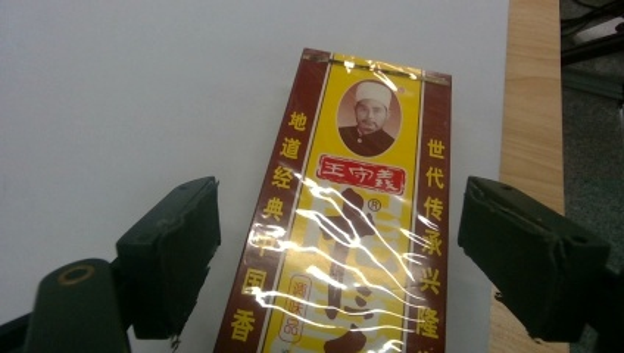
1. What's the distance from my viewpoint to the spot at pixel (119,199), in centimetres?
Estimated at 12.1 cm.
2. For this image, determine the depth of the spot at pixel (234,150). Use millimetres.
About 131 mm.
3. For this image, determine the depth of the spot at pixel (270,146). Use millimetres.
Looks like 133 mm.
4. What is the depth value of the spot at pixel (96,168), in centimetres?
The depth is 12.6 cm.
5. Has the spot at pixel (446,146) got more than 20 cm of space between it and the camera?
no
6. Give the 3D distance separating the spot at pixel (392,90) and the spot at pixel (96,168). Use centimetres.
Just about 11.9 cm.
